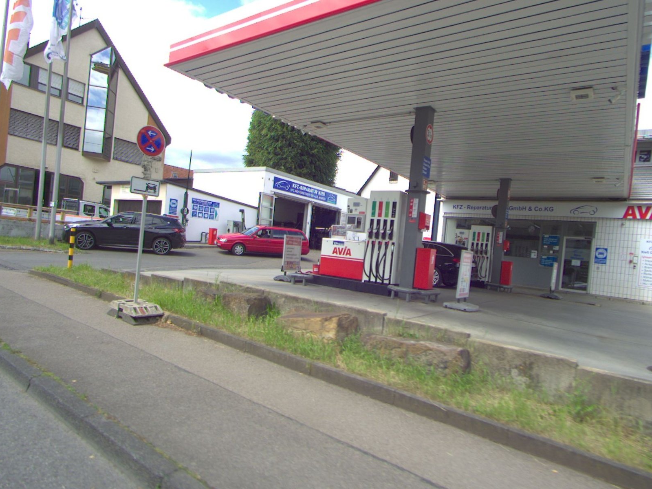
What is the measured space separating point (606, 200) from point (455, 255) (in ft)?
26.5

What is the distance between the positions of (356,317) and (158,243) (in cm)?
1333

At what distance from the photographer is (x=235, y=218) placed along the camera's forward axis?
76.0ft

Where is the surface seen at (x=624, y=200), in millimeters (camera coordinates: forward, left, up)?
(15162, -11590, 1631)

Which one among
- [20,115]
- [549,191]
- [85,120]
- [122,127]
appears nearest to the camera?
[549,191]

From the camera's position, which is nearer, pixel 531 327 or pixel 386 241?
pixel 531 327

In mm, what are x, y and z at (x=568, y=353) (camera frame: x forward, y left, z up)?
(4969, -3099, -1341)

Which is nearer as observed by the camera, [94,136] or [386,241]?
[386,241]

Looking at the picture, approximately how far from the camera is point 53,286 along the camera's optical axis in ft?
25.4

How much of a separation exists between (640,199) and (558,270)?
200 inches

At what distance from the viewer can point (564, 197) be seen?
16156 millimetres

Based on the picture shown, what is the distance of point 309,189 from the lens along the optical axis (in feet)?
91.4

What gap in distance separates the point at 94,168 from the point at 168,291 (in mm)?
24689

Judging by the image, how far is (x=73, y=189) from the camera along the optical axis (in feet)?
87.5

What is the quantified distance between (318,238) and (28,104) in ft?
72.6

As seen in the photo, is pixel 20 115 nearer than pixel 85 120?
Yes

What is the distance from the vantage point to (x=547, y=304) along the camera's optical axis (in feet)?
35.4

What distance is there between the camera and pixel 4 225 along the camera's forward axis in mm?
15399

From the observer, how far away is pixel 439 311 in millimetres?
7134

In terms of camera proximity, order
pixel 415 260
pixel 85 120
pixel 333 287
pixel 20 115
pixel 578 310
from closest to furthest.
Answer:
pixel 415 260
pixel 333 287
pixel 578 310
pixel 20 115
pixel 85 120

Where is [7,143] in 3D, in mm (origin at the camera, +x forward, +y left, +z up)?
(23833, 18108, 5503)

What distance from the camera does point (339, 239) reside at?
380 inches

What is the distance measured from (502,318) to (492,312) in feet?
2.10
